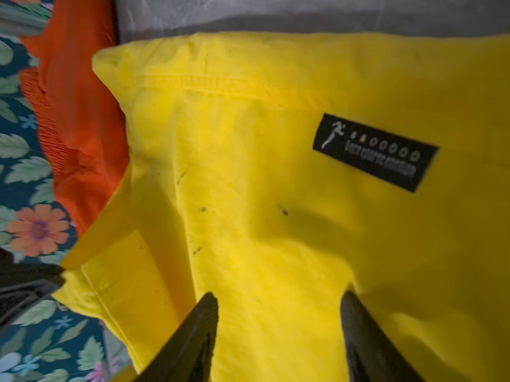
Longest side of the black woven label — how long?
Around 3.9 centimetres
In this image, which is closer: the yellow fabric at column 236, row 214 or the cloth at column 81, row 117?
The yellow fabric
